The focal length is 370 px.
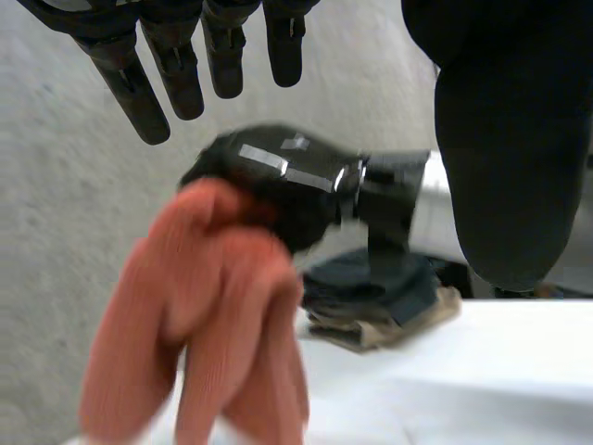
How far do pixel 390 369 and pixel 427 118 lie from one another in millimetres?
2091

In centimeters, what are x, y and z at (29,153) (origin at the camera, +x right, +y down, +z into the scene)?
(-43.7, -11.8, 58.7)

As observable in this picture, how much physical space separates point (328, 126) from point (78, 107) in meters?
0.862

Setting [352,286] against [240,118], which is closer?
[352,286]

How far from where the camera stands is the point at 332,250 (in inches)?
49.15

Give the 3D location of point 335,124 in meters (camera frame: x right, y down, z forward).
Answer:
(0.145, -0.383, 1.379)

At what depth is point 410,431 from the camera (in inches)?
16.18

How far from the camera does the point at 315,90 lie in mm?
1297

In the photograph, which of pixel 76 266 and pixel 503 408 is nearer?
pixel 503 408

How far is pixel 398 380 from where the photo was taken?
0.516 m

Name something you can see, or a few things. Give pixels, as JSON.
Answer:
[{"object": "towel", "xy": [222, 307]}]

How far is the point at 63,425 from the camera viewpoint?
57.6cm

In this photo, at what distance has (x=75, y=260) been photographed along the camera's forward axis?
2.040ft

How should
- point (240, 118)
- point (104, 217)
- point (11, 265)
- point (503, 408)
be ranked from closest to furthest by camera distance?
point (503, 408) → point (11, 265) → point (104, 217) → point (240, 118)

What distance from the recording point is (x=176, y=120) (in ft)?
2.690

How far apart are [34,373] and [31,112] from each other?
41.9 centimetres

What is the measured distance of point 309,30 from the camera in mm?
1314

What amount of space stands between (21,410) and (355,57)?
5.270ft
